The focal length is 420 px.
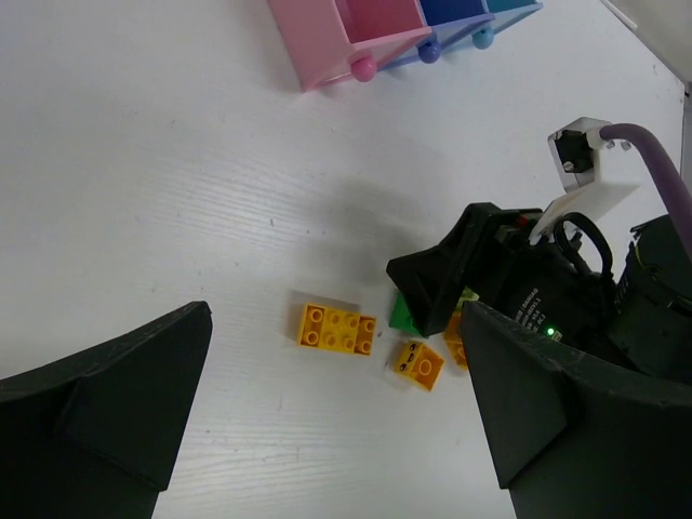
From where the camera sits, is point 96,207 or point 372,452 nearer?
point 96,207

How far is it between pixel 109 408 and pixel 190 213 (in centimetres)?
20.9

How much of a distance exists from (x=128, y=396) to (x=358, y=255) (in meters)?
0.263

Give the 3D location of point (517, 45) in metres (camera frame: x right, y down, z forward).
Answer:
(0.189, -0.247, 0.471)

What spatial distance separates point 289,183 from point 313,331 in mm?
112

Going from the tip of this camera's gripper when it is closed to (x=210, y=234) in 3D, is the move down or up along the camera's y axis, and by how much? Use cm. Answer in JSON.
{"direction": "up", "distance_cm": 3.8}

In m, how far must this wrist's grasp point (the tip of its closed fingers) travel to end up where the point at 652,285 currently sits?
0.134

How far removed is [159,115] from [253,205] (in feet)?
0.274

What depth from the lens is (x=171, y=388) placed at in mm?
121

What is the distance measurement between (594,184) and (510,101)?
0.278 metres

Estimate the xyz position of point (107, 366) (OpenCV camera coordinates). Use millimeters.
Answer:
(-52, 21, 90)

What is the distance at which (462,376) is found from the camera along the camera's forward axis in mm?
411

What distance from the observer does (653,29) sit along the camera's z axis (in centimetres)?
65.3

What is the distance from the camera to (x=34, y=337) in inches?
9.24

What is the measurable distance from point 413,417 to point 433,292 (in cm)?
13.9

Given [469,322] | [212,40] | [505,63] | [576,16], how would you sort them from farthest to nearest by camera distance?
[576,16] > [505,63] > [212,40] > [469,322]

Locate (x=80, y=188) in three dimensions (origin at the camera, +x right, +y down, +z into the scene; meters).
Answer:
(-0.159, -0.046, 0.249)

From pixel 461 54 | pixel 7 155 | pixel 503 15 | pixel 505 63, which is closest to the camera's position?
pixel 7 155

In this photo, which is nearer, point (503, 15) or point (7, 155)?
point (7, 155)

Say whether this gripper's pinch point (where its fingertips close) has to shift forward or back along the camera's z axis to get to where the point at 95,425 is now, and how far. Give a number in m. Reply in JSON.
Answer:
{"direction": "back", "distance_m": 0.064}

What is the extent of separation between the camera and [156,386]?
11.1 centimetres

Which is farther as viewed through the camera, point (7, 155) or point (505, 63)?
point (505, 63)

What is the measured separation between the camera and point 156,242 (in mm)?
270

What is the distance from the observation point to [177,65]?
0.280m

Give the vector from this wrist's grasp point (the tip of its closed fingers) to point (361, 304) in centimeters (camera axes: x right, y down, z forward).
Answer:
(1.6, 1.6, 20.2)

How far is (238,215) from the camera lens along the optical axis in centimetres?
29.9

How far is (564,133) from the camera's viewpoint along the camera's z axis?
239 millimetres
